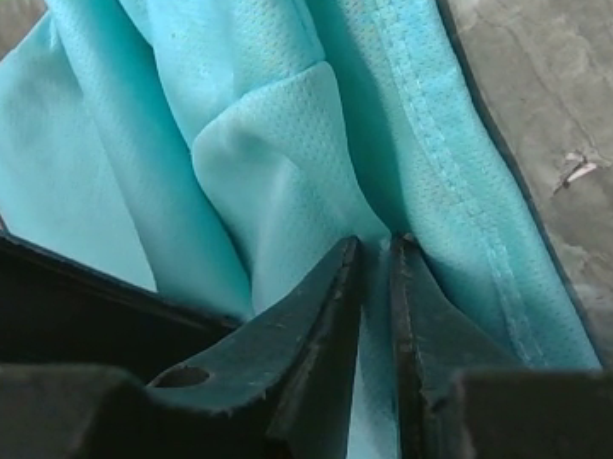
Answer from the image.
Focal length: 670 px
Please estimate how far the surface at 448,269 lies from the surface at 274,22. about 6.1 cm
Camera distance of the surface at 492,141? about 11.9 cm
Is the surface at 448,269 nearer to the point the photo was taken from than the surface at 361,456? yep
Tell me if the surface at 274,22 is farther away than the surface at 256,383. yep
